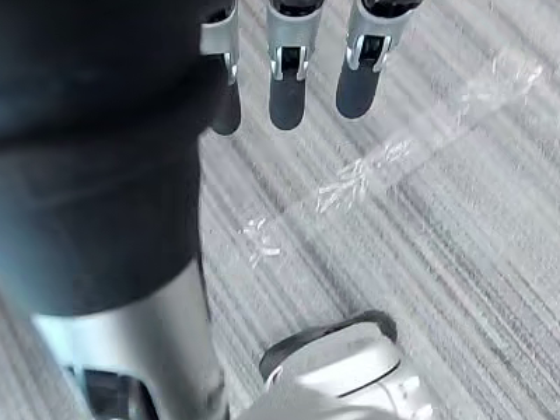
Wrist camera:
Estimate depth: the surface at column 371, row 118. Answer in a sentence. -> I'd estimate 620 mm.
Looking at this photo, what's the depth of the surface at column 427, row 272? Answer in a sentence. -> The camera is 579 mm from the surface at column 427, row 272.
Please tell me the depth of the surface at column 290, row 235 as seen from the camera. Answer in a sentence. -> I'd estimate 612 mm.
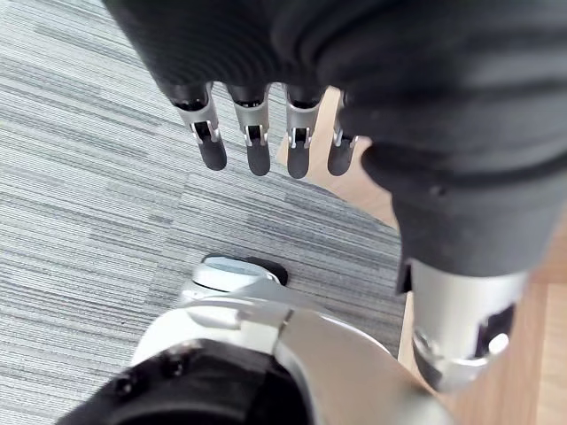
Estimate depth: the surface at column 40, row 93. Answer in a sentence. -> I'd estimate 557 mm.
Looking at this photo, what's the depth of the surface at column 66, row 110? Answer in a sentence. -> The camera is 565 mm from the surface at column 66, row 110.
Please tell me the depth of the surface at column 175, row 46 as seen from the camera. Answer in a sentence. -> I'd estimate 63 mm.
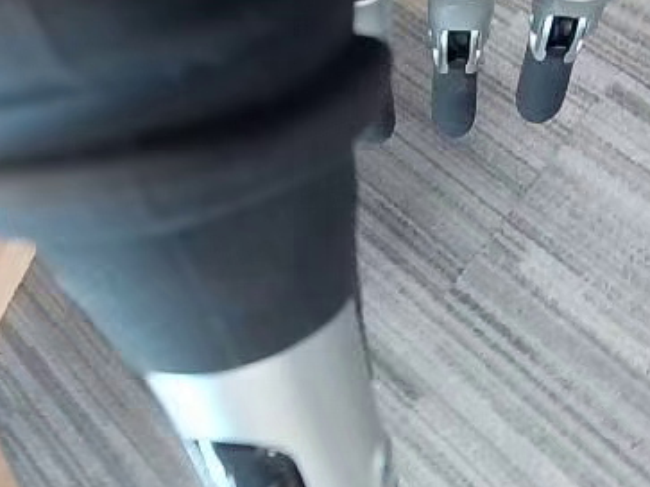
Estimate depth: the surface at column 629, row 407. Answer in a sentence. -> I'd estimate 517 mm.
Looking at this photo, what's the depth of the surface at column 493, row 188? Answer in a sentence. -> The camera is 597 mm from the surface at column 493, row 188.
Please tell me the depth of the surface at column 355, row 108 as seen from the camera. Answer in a sentence. -> I'd estimate 51 mm.
